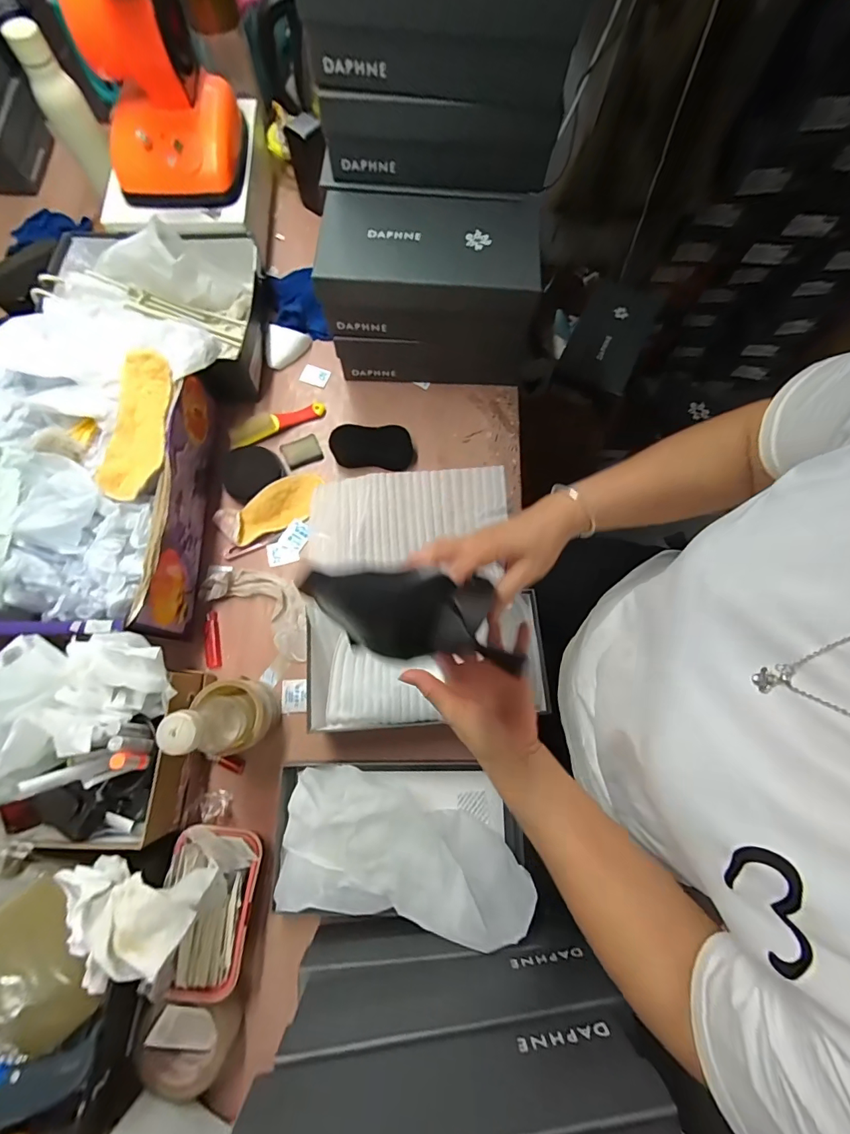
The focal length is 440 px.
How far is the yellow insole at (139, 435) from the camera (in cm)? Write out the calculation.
Edge pixels: (156, 352), (119, 502)
Physical size ≈ 19.4 cm
Size in pixels = √((156 - 119)² + (502 - 352)²) = 154 px
Depth = focal length × physical size / size in pixels = 440 × 19.4 / 154 = 55.4 cm
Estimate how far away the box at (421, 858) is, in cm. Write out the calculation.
Edge pixels: (273, 893), (537, 891)
Physical size ≈ 31.4 cm
Size in pixels = √((537 - 273)² + (893 - 891)²) = 264 px
Depth = focal length × physical size / size in pixels = 440 × 31.4 / 264 = 52.3 cm
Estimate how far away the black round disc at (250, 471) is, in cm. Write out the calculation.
Edge pixels: (224, 489), (274, 452)
Physical size ≈ 9.5 cm
Size in pixels = √((274 - 224)² + (489 - 452)²) = 62 px
Depth = focal length × physical size / size in pixels = 440 × 9.5 / 62 = 67.4 cm
